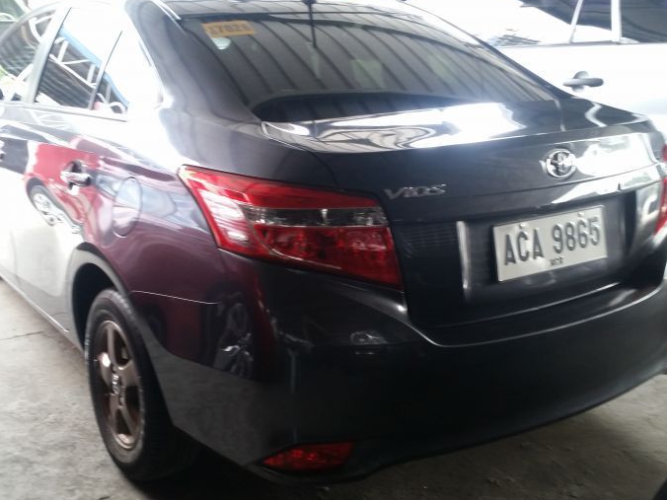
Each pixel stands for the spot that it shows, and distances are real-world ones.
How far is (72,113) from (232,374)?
1.27 m

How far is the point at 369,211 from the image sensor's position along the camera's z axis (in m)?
1.86

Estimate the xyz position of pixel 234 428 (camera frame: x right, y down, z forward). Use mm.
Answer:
(-236, 425, 2013)

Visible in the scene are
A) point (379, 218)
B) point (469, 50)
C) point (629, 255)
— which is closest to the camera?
point (379, 218)

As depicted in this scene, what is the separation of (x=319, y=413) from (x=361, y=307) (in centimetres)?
26

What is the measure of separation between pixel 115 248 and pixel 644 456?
180cm

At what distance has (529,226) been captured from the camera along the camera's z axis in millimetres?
2044

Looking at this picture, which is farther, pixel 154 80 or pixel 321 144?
pixel 154 80

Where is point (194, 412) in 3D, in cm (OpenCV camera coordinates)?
(-35, 41, 213)

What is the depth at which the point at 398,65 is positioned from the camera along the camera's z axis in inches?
104

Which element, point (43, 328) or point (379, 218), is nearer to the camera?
point (379, 218)

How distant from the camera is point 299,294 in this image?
1.85 meters

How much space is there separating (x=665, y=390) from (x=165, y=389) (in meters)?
2.00

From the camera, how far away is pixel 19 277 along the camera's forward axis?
337 centimetres

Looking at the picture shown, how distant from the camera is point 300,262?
6.10 ft

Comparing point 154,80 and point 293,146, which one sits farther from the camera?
point 154,80

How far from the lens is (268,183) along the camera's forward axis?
74.6 inches

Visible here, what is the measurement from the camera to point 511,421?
2055 millimetres

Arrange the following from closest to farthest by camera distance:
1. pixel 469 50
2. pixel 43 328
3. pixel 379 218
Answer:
pixel 379 218, pixel 469 50, pixel 43 328

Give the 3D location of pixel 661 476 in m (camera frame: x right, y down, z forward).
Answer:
(1.01, 0.70, 2.64)

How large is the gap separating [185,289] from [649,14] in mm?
2889

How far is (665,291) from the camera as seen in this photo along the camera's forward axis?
7.62 feet

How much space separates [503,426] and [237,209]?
0.82 m
